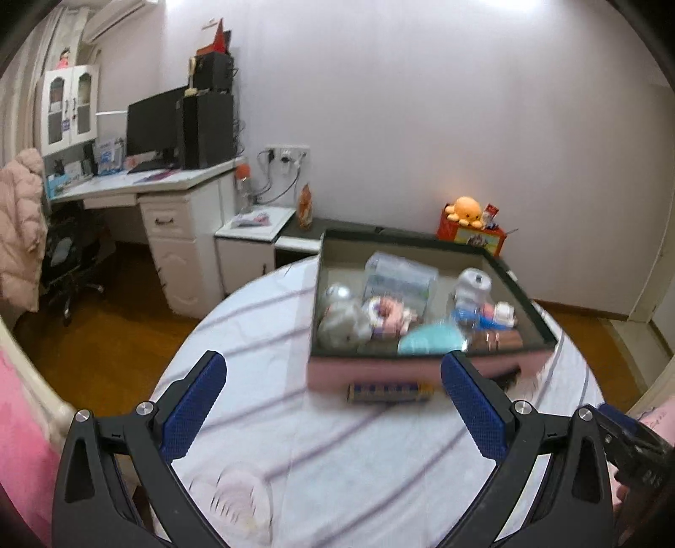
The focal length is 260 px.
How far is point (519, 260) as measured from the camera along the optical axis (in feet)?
4.495

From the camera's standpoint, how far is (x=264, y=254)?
1.150 meters

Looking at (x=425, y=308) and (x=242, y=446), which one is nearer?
(x=242, y=446)

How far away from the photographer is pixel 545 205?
1.145m

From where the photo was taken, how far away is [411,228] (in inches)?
54.48

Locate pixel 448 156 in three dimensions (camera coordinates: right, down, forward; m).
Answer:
(0.606, -0.630, 1.141)

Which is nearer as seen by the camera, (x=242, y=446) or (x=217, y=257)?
(x=242, y=446)

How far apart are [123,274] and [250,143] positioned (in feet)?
4.433

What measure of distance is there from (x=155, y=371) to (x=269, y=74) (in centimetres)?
155.7

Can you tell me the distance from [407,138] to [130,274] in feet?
6.599

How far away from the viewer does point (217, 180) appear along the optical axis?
1061 millimetres

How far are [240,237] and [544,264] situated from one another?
1889 millimetres

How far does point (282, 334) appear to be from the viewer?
0.283 m

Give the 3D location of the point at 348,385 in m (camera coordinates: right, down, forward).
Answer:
(0.016, 0.097, 0.220)

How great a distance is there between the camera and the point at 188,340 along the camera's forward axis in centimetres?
25.8

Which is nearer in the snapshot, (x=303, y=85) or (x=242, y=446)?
(x=242, y=446)

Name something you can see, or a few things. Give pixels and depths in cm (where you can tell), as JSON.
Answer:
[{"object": "clear packet", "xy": [398, 276]}, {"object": "battery-like stick", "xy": [390, 392], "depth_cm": 21.1}, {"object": "striped counter", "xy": [337, 463], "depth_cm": 16.7}, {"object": "pink block model", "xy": [386, 314], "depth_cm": 28.2}]

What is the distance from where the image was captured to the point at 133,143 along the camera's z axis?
108.4 cm
